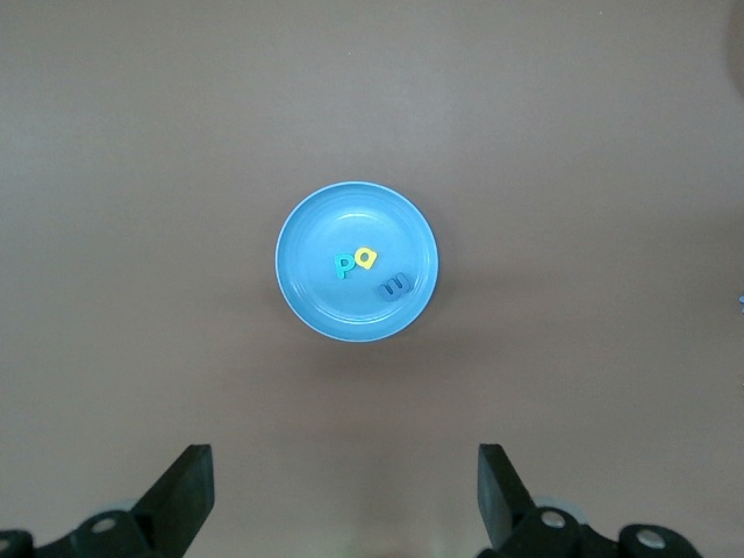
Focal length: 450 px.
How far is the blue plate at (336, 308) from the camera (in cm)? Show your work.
Real size ~ 19.9 cm
Edges: (299, 204), (414, 320)
Apparent size = sqrt((414 - 299)**2 + (320 - 204)**2) = 163 px
Depth = focal length * real size / apparent size = 450 * 19.9 / 163 = 54.9 cm
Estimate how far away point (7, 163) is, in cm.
55.8
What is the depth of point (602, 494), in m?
0.629
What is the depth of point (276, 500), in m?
0.648
